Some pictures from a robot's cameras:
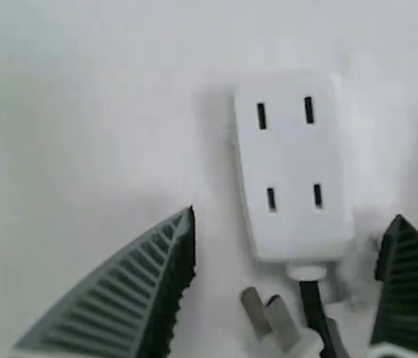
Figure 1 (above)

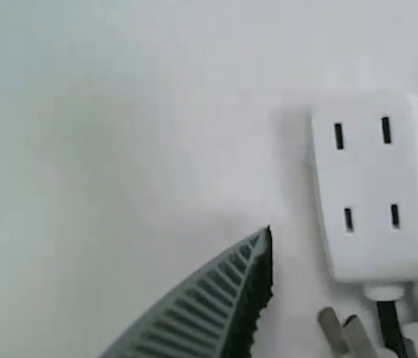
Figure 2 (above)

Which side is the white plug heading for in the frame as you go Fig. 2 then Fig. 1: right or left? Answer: left
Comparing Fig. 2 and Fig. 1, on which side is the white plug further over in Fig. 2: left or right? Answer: right
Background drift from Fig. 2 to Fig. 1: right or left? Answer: left
